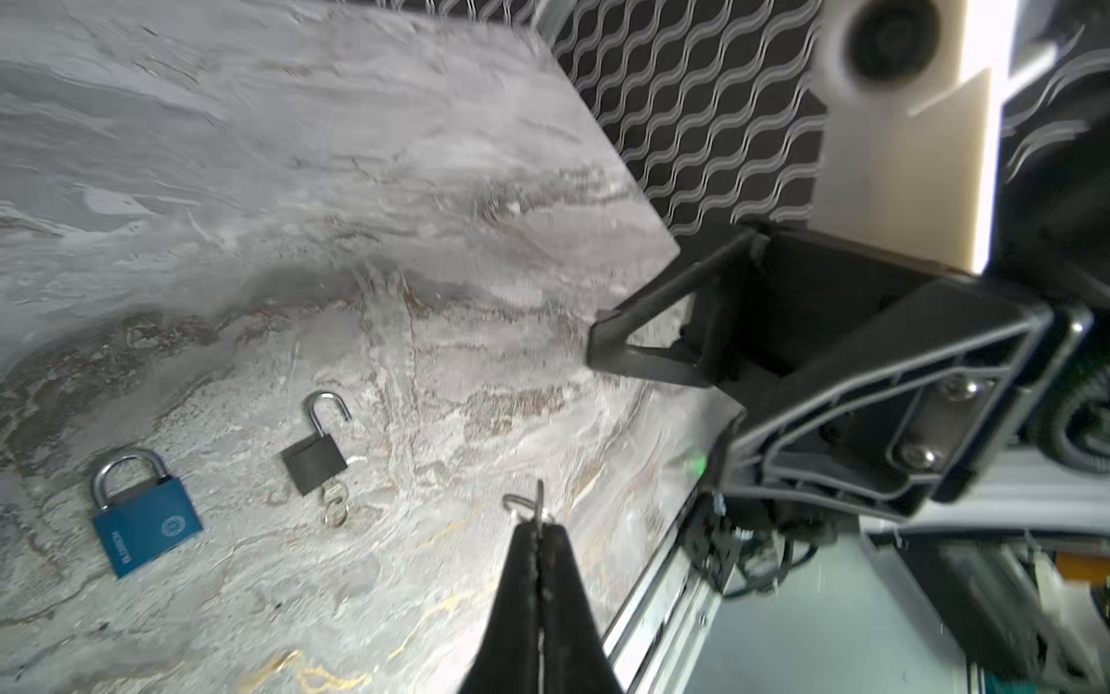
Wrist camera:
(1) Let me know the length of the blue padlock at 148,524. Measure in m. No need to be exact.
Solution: 0.06
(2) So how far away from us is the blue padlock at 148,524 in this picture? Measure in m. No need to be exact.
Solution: 0.22
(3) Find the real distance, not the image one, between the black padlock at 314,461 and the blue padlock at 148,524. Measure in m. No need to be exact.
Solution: 0.08
